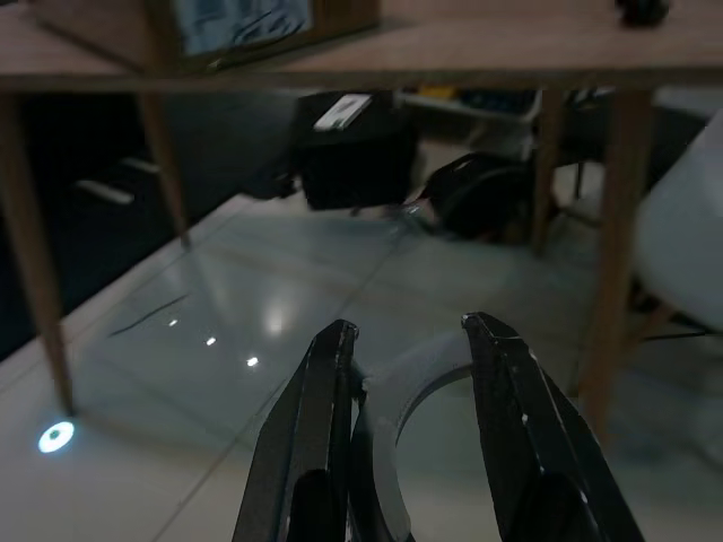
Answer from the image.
### What's the range from the camera to the spot at pixel (167, 167) in m? Reply in plain English.
About 1.239 m from the camera.

### Is the spot at pixel (234, 20) more in the foreground than the spot at pixel (325, 376)? True or false?
false

### Using depth, how far is the spot at pixel (325, 376) from the spot at pixel (167, 167) in m? Reply in plain English.
They're about 1.307 m apart.

### Depth reading at the spot at pixel (401, 422) in m? Reply in plain English.
Depth: 0.090 m.

### which is deeper the spot at pixel (311, 44) or the spot at pixel (88, 430)
Reply in plain English.
The spot at pixel (88, 430) is further away.

### What's the camera depth reading for the spot at pixel (382, 453) in m? Reply in plain English.
It's roughly 0.084 m from the lens.

